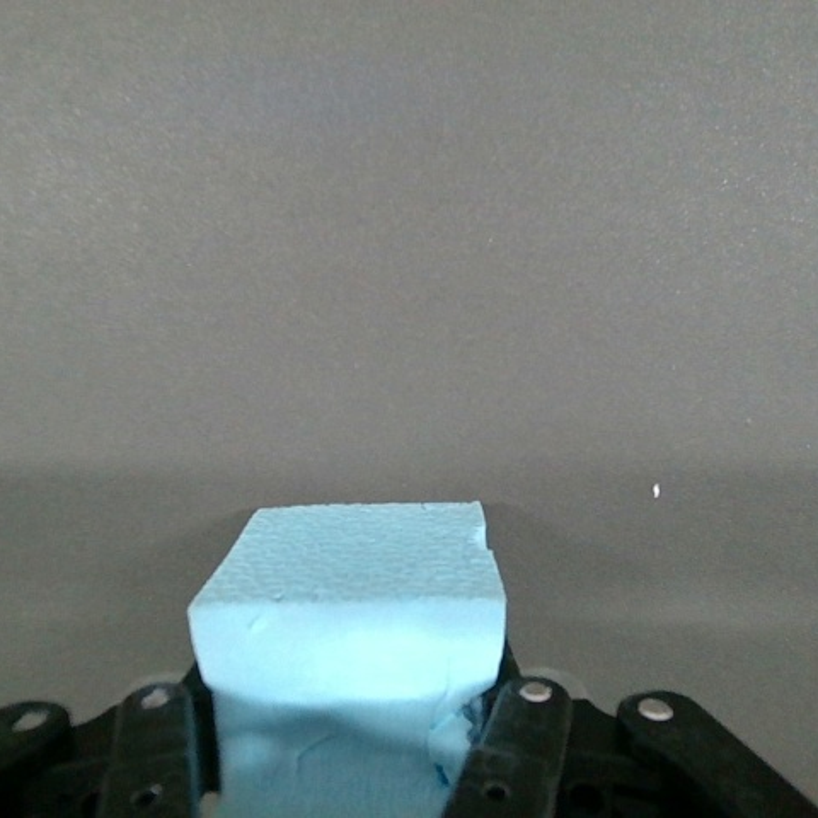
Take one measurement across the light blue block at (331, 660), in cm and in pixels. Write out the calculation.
Physical span ≈ 5.3 cm
Endpoints: (198, 660), (498, 660)
Apparent span = 498 - 198 = 300 px
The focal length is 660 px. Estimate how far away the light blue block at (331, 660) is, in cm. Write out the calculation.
Depth = focal length * physical span / apparent span = 660 * 5.3 / 300 = 11.7 cm
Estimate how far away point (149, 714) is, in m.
0.110
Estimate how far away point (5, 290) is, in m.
0.169
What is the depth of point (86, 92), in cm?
16.4
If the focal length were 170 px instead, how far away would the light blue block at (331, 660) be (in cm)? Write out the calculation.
Depth = focal length * physical span / apparent span = 170 * 5.3 / 300 = 3.0 cm
